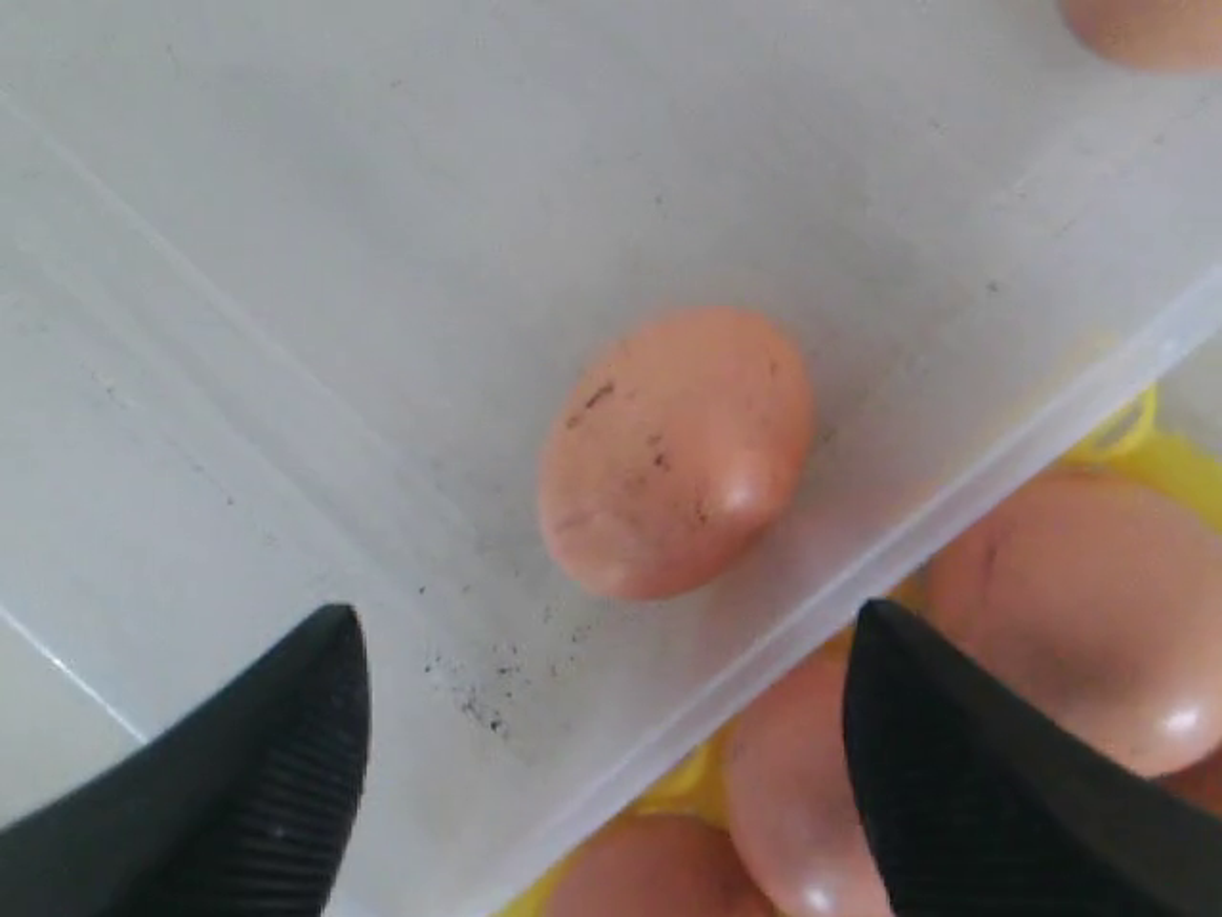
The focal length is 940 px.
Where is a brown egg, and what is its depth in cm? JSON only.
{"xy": [680, 438], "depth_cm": 14.7}
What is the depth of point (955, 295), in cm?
17.4
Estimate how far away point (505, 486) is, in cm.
20.5
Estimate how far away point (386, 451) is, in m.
0.210
